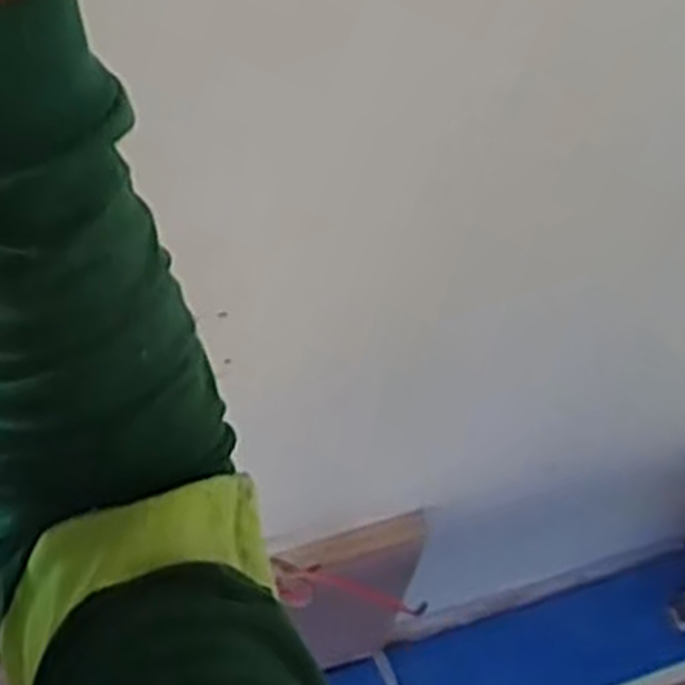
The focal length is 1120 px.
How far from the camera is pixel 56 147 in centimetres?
31.4

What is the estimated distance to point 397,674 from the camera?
225.9 cm

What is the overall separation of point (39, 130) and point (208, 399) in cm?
13.6

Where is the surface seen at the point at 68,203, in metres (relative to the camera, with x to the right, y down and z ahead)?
(-0.084, -0.042, 0.334)

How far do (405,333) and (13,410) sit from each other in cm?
111.1

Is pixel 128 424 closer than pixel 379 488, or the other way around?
pixel 128 424

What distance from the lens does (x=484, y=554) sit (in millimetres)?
2071

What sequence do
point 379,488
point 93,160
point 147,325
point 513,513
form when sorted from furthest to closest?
point 513,513
point 379,488
point 147,325
point 93,160

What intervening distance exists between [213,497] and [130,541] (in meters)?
0.04

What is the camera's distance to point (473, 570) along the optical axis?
2.11m

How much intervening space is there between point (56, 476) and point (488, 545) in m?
1.73

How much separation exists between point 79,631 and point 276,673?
0.06m

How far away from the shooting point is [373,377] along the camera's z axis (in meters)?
1.48

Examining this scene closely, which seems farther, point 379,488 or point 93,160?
point 379,488

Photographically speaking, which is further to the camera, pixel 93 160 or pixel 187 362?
pixel 187 362

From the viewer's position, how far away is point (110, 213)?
1.140ft

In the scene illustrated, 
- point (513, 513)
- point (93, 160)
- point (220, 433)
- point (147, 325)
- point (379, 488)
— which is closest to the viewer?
point (93, 160)

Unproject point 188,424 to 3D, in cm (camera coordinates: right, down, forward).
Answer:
(-5.6, 2.9, 40.5)

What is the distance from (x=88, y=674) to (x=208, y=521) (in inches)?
2.77

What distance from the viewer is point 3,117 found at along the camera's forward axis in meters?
0.31

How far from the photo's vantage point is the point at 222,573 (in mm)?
372

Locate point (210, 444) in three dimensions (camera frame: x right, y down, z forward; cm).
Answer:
(-5.0, 3.8, 41.9)

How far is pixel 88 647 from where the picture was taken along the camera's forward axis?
34.5 centimetres
